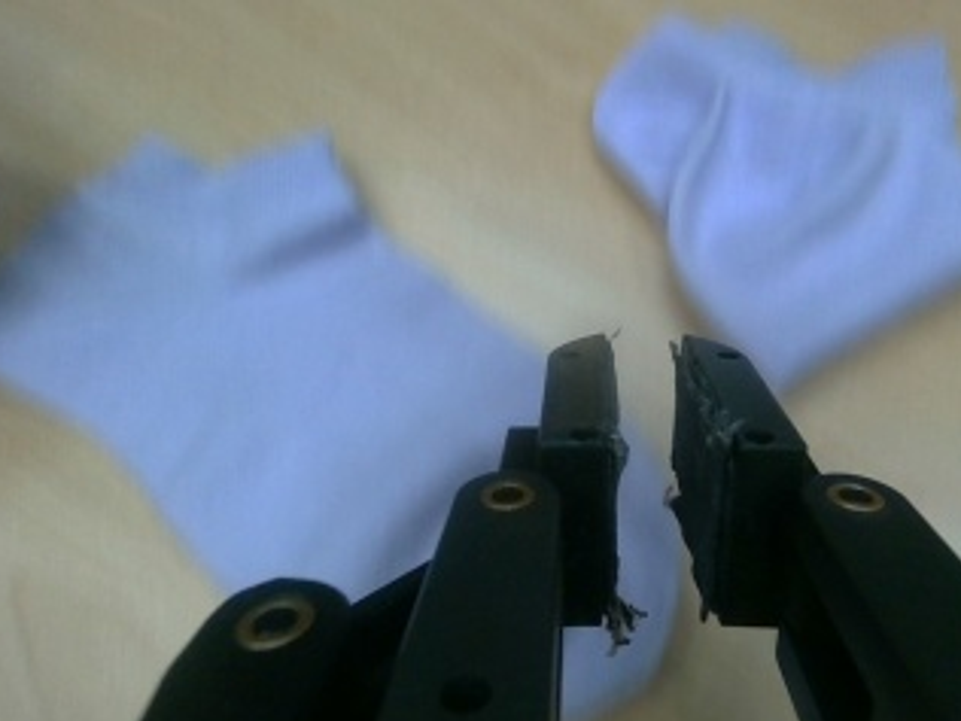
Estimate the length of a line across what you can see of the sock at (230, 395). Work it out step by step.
Physical span ~ 8.0 cm
Edges: (145, 488), (380, 232)
Apparent span = sqrt((380 - 145)**2 + (488 - 232)**2) = 348 px
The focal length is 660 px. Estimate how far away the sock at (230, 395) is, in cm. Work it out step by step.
Distance from the camera = focal length * physical span / apparent span = 660 * 8.0 / 348 = 15.2 cm
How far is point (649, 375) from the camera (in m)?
0.159
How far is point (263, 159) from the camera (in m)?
0.171
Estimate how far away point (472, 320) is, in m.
0.160
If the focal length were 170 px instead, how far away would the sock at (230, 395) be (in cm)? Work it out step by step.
Distance from the camera = focal length * physical span / apparent span = 170 * 8.0 / 348 = 3.9 cm
